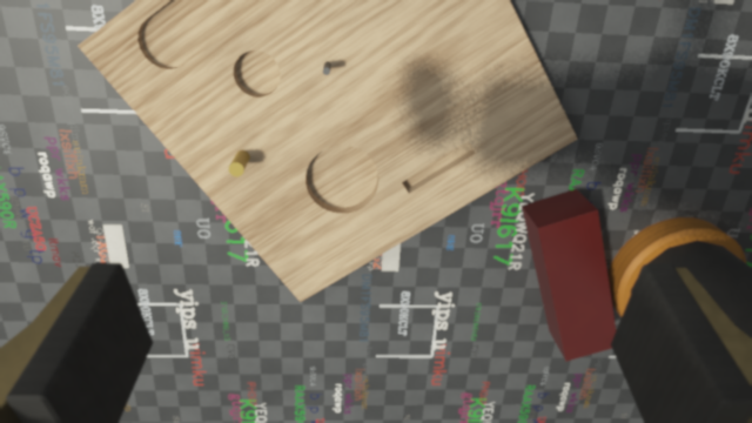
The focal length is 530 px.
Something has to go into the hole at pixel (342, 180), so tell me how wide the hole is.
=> ~45 mm
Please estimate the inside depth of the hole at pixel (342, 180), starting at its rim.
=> ~9 mm
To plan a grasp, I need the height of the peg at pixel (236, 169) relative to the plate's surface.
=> ~22 mm
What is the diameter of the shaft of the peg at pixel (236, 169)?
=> ~9 mm
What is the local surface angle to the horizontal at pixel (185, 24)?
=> ~0 deg
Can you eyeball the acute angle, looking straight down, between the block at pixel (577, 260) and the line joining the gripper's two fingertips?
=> ~72 deg
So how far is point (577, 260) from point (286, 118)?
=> ~200 mm
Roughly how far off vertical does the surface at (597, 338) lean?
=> ~90 deg
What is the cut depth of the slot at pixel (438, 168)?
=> ~8 mm
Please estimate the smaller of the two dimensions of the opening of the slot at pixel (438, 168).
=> ~9 mm
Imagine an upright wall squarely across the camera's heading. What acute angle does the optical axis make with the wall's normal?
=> ~65 deg
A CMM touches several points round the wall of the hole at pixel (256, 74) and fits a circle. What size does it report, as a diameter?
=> ~26 mm
